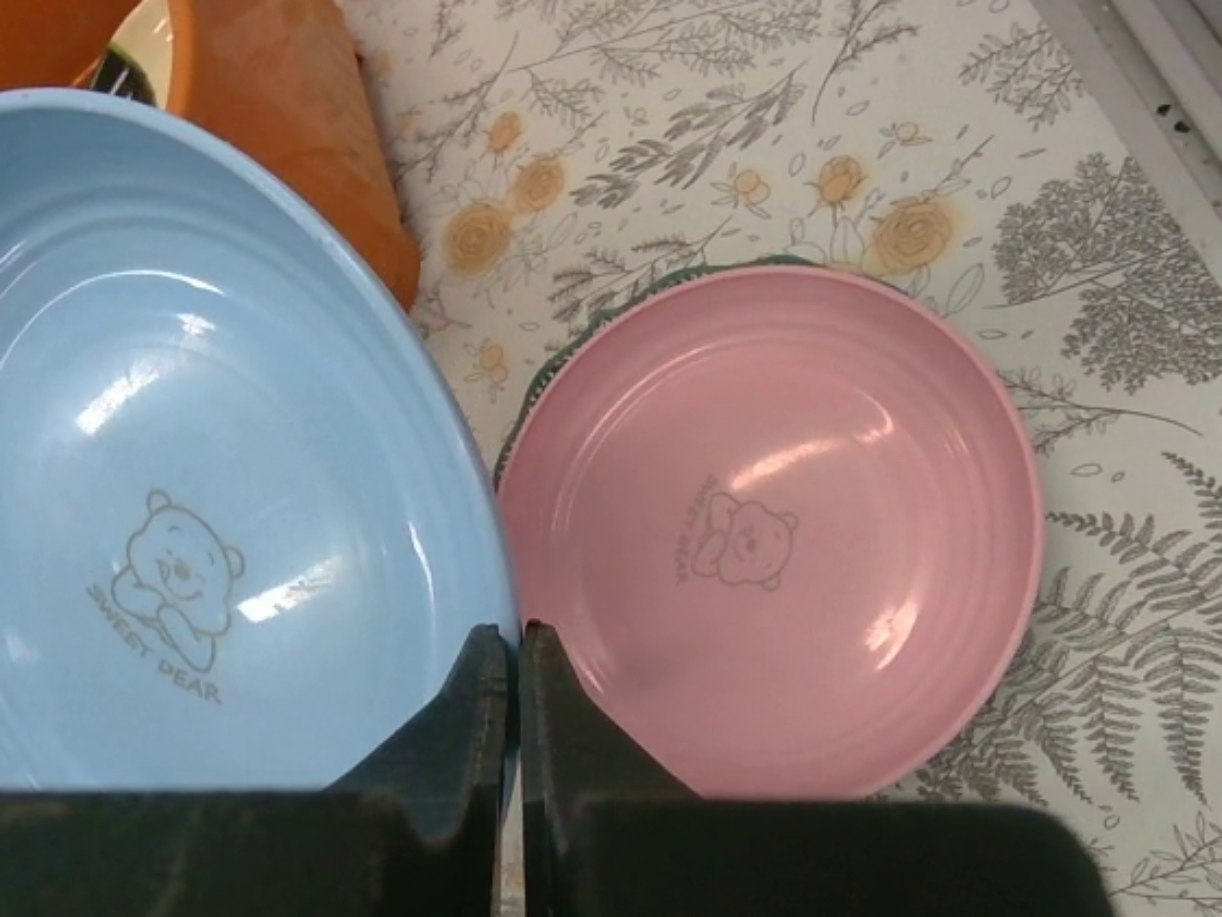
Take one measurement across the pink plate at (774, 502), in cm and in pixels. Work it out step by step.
Actual size ≈ 19.0 cm
Edges: (597, 338), (973, 713)
Size in pixels = √((973 − 597)² + (713 − 338)²) = 531 px
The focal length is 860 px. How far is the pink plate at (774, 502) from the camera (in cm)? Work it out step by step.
Depth = focal length × actual size / size in pixels = 860 × 19.0 / 531 = 30.8 cm
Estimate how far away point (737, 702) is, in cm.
31.1
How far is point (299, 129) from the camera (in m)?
0.350
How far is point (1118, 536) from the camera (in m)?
0.283
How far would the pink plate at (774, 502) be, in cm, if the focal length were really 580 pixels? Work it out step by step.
Depth = focal length × actual size / size in pixels = 580 × 19.0 / 531 = 20.8 cm
